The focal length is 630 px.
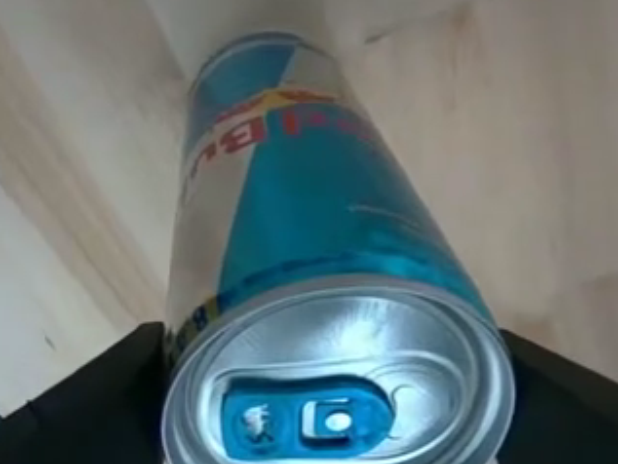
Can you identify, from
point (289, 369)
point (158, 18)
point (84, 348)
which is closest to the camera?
point (289, 369)

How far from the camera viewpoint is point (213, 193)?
0.108 m

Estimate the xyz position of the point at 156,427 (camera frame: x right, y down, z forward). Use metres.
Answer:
(-0.022, 0.028, 0.089)

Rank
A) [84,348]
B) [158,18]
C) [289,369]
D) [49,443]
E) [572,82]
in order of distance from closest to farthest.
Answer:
[49,443], [289,369], [158,18], [572,82], [84,348]

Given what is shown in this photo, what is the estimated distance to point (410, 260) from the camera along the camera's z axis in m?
0.085

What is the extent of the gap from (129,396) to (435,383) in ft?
0.138

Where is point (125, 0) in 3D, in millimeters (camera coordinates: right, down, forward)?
(-55, -68, 185)

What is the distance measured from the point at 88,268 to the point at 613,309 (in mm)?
209

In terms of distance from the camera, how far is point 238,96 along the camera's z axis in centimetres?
14.3

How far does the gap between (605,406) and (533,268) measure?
0.180 metres

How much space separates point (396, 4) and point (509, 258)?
107mm

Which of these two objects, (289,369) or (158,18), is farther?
(158,18)

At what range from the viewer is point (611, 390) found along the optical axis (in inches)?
3.24

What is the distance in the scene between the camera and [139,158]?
21.1 cm

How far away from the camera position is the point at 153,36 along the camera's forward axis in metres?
0.190

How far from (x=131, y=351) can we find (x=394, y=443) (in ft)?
0.134

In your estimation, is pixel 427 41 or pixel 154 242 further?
pixel 154 242

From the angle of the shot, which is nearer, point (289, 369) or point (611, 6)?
point (289, 369)

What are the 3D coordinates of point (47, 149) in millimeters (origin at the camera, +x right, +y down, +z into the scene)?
(-87, -28, 205)

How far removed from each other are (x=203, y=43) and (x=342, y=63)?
44 mm

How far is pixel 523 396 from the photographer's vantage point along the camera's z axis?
92 millimetres

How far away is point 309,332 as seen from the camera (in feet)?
0.276

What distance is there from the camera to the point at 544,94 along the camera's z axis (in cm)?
21.3
